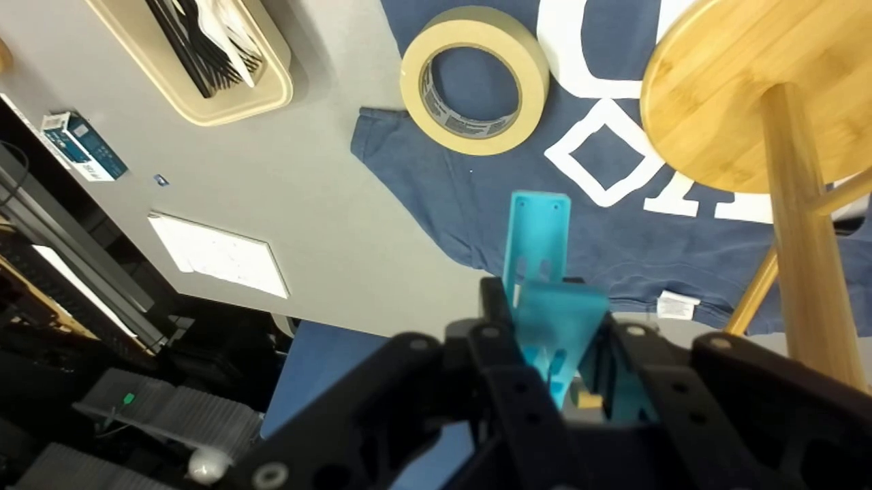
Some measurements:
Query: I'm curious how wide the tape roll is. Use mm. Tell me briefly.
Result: 111 millimeters wide.
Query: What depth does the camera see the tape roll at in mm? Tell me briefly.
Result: About 346 millimeters from the camera.
